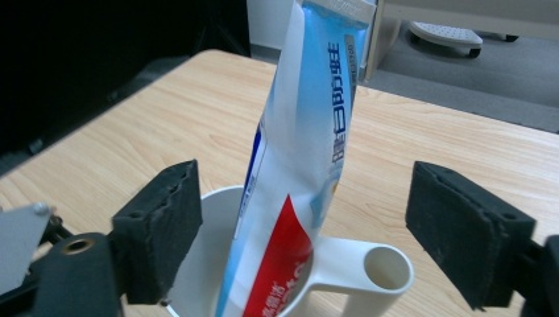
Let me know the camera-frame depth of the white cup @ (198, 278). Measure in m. about 0.167 m
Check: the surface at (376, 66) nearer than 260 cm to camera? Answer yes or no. yes
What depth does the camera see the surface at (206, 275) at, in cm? about 17.2 cm
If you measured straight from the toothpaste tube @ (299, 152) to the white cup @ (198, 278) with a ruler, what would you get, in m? about 0.111 m
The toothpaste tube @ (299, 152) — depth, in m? about 0.104 m
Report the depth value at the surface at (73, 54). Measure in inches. about 43.8 in
